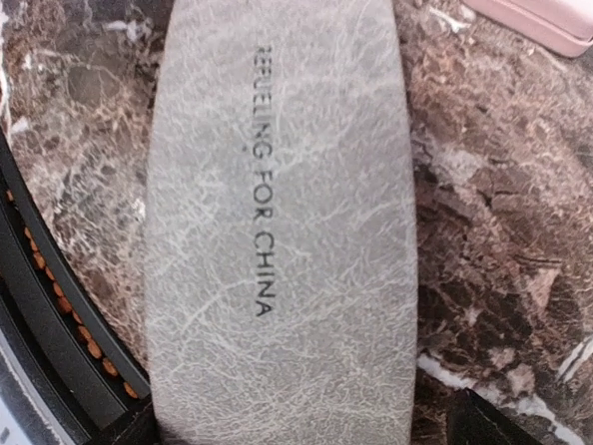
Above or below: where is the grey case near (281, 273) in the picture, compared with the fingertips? above
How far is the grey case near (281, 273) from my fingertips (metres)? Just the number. 0.049
